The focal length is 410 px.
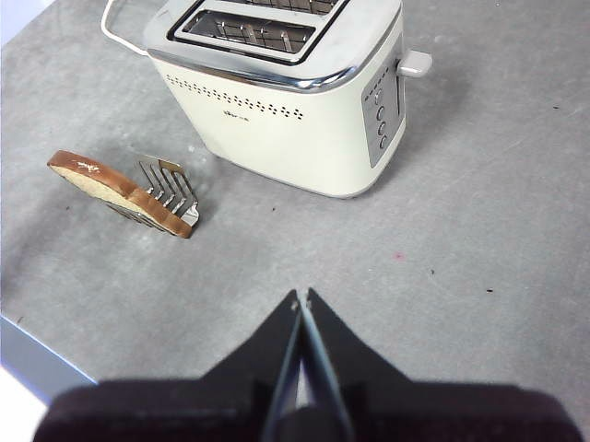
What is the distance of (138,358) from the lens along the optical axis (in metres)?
0.431

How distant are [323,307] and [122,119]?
0.622 m

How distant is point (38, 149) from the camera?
0.644 meters

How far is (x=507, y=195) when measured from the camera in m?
0.435

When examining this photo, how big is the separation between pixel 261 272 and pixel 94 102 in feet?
1.452

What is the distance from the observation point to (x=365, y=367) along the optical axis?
0.084 meters

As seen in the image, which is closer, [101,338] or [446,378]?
[446,378]

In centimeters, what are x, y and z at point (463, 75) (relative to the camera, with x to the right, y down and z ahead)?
(20.6, -18.4, 53.5)

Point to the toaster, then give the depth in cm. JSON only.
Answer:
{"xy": [286, 92], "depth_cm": 34.2}

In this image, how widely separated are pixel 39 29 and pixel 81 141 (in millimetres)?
401

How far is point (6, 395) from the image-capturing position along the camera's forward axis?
1.459ft

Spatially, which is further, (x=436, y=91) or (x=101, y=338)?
(x=436, y=91)

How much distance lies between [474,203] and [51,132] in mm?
631

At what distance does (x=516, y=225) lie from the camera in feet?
1.365

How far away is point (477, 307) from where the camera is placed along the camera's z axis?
384 millimetres

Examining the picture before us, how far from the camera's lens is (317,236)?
46.0cm

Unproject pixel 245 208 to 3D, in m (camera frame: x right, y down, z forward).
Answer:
(-0.068, -0.013, 0.501)

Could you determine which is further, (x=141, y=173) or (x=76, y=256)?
(x=141, y=173)

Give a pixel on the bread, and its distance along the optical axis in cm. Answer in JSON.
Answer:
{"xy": [114, 191], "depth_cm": 37.9}
